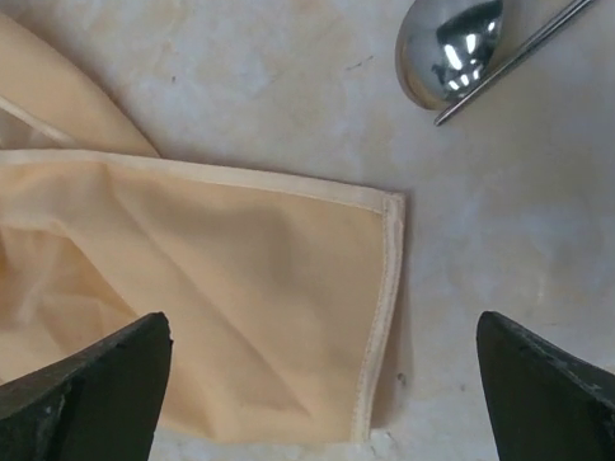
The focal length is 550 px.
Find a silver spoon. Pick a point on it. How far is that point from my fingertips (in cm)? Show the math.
Where the fingertips would meet: at (323, 324), depth ≈ 14.9 cm
Silver spoon: at (451, 23), depth ≈ 19.5 cm
Forward = object depth − fingertip depth = 19.5 − 14.9 = 4.6 cm
Right of the fingertips ≈ 4.4 cm
Down from the fingertips ≈ -10.1 cm
Distance = √(forward² + right² + down²) = √(4.6² + 4.4² + (-10.1)²) = 11.9 cm
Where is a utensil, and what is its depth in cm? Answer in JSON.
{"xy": [534, 42], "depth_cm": 18.3}
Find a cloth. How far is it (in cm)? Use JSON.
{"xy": [62, 233], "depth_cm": 26.1}
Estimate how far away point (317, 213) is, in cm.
23.6
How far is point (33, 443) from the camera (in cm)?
8.0
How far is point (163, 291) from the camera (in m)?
0.245
